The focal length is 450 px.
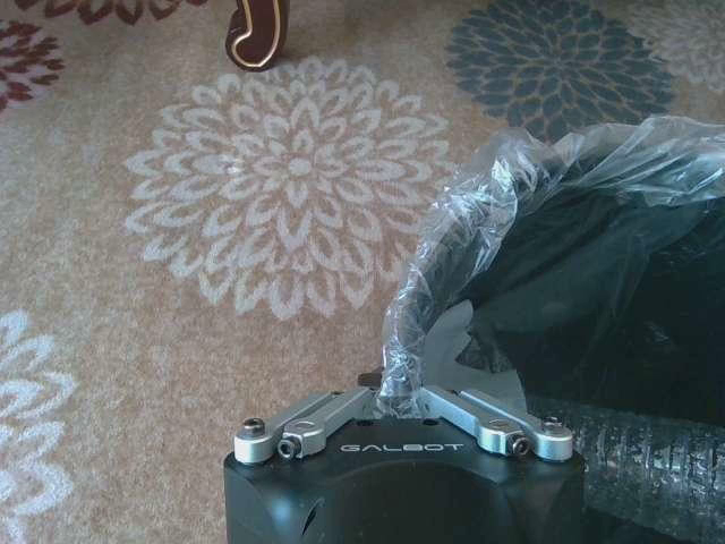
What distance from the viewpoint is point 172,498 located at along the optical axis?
1.365ft

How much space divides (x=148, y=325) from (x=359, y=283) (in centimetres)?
24.0

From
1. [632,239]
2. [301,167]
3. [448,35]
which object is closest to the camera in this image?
[632,239]

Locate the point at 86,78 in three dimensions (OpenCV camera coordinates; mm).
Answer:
(-411, -295, 655)

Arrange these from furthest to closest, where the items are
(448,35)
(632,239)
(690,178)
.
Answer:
(448,35) > (632,239) > (690,178)

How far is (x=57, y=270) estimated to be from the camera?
513 mm

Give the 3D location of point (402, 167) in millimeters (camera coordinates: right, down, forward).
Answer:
(53, -152, 615)

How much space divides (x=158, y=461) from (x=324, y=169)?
1.302 ft

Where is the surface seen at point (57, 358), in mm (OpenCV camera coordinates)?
(-324, 85, 467)

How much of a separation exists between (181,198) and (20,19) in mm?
454

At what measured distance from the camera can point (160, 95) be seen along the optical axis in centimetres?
64.8

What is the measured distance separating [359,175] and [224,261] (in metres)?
0.212

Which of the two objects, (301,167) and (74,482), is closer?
(74,482)

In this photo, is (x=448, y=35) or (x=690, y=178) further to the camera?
(x=448, y=35)

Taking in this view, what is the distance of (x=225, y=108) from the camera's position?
0.644 metres

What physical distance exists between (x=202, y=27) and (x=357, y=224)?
1.485 feet

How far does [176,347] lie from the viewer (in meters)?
0.481

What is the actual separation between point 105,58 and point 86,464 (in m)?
0.586

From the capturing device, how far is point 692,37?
789 mm

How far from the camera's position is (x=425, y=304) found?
167 millimetres

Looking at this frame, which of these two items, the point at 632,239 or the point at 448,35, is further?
the point at 448,35

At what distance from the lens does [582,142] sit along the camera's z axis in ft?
0.586

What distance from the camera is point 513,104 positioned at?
0.685m
